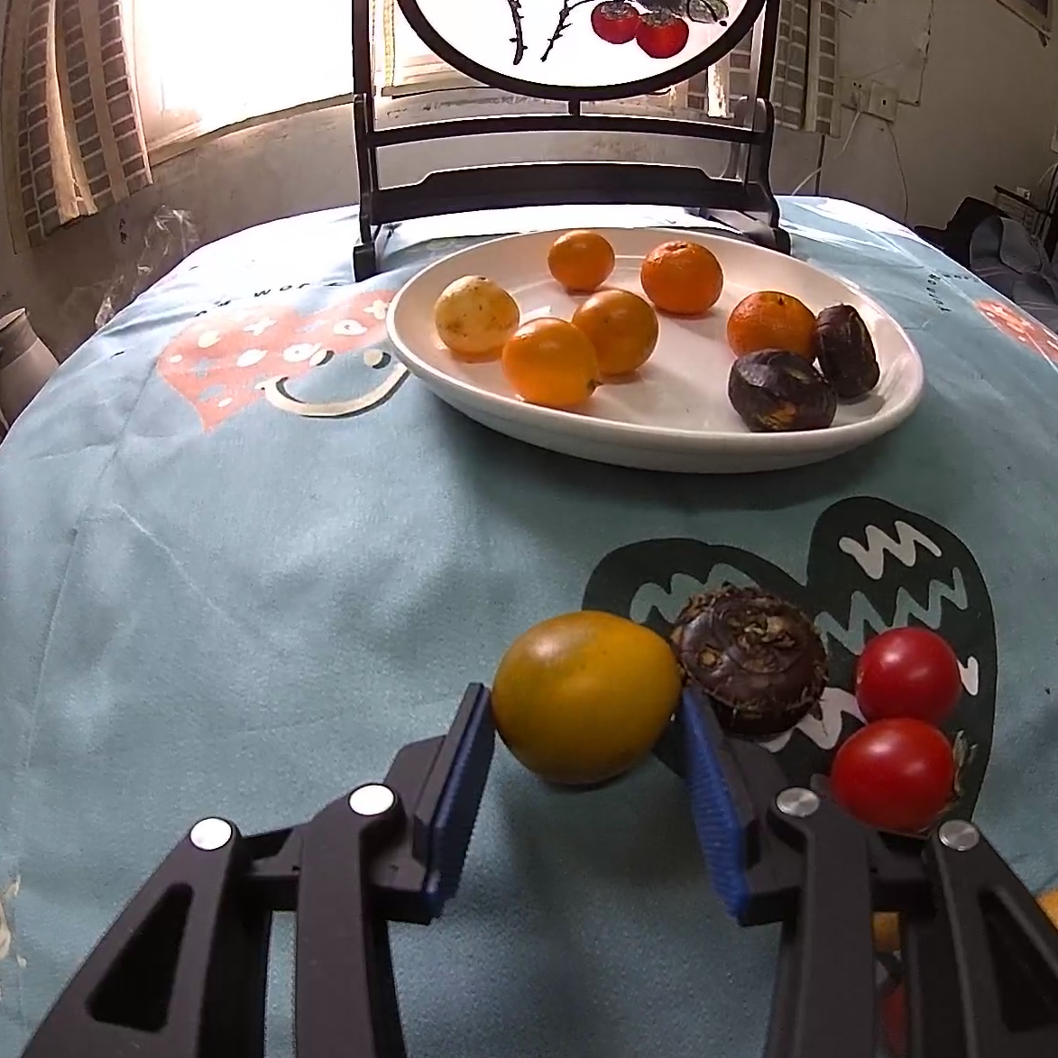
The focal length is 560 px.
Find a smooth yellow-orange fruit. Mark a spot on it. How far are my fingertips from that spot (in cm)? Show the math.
Where the fingertips would meet: pixel (582, 699), depth ~ 13.1 cm
Smooth yellow-orange fruit: pixel (584, 694), depth ~ 10.4 cm
Ahead = object depth - fingertip depth = 10.4 - 13.1 = -2.7 cm
Right of the fingertips ~ 0.1 cm
Down from the fingertips ~ -0.8 cm
Distance = sqrt(ahead**2 + right**2 + down**2) = sqrt((-2.7)**2 + 0.1**2 + (-0.8)**2) = 2.8 cm
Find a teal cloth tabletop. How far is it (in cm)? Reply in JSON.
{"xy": [267, 597], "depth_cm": 15.0}
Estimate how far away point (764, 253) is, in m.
0.307
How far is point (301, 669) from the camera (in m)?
0.136
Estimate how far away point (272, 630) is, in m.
0.143
